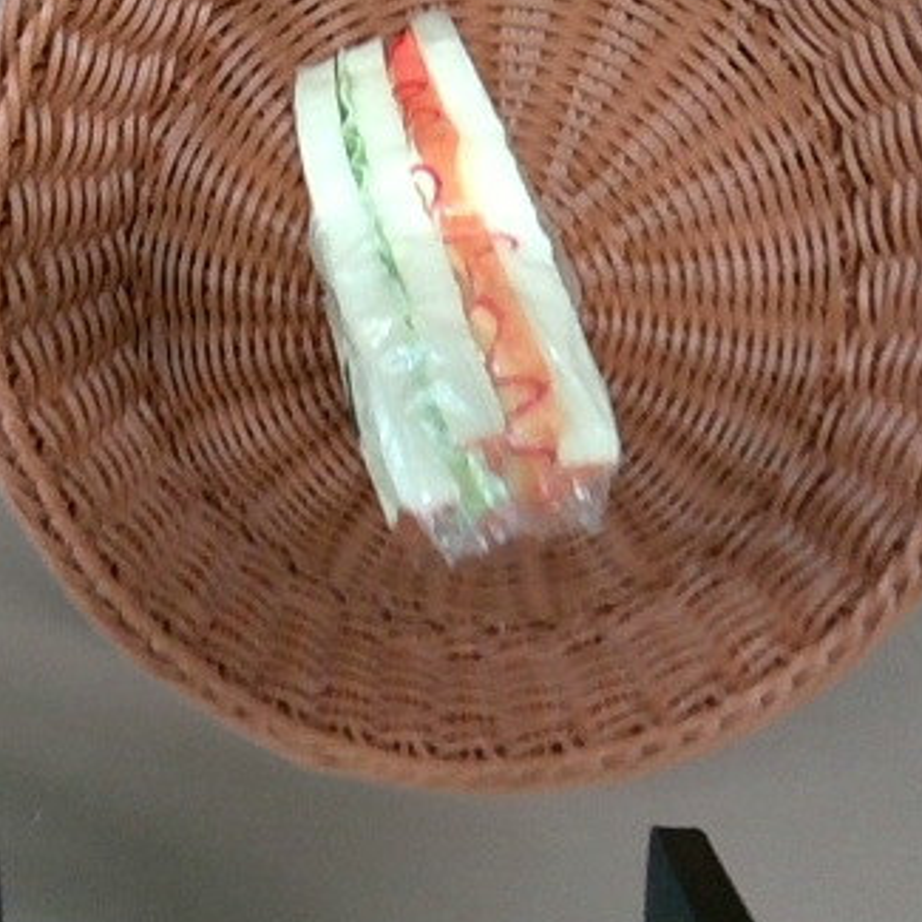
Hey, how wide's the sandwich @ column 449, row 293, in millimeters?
Roughly 55 mm
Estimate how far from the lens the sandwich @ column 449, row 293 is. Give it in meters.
Roughly 0.25 m
